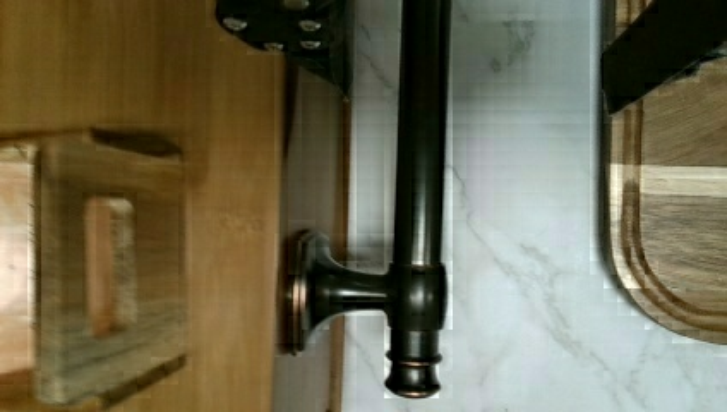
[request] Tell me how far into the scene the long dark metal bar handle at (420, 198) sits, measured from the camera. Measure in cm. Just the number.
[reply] 22.2
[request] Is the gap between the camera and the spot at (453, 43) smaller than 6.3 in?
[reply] no
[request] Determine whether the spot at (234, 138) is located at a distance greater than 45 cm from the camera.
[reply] no
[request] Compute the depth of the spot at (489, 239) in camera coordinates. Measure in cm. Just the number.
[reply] 29.8
